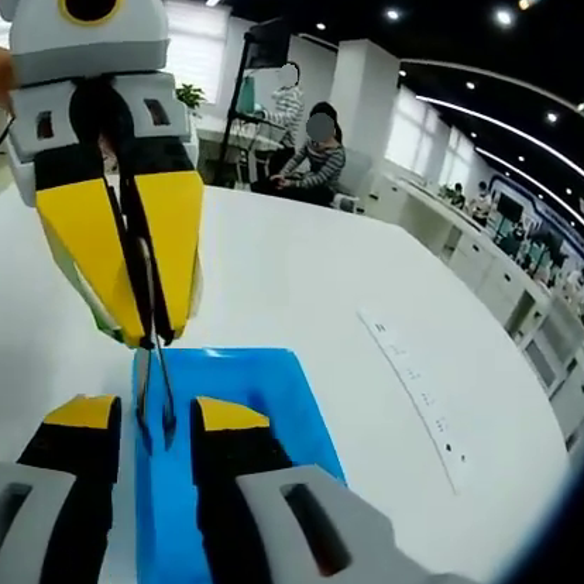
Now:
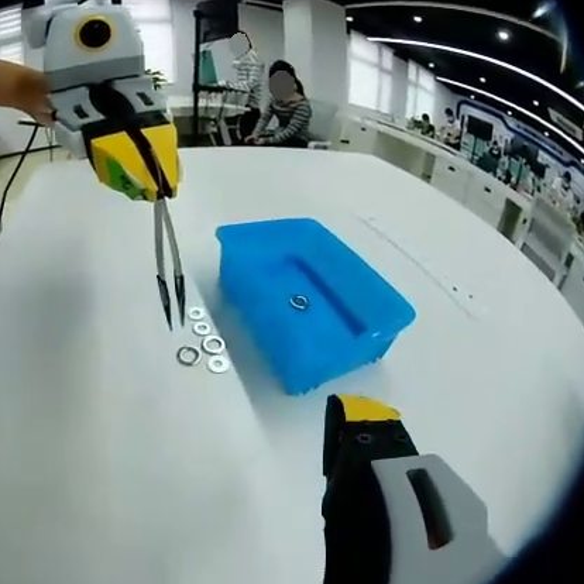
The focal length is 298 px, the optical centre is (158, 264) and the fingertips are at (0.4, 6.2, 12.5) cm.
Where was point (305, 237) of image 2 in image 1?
[273, 374]
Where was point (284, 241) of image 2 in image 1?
[248, 372]
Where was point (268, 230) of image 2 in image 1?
[235, 360]
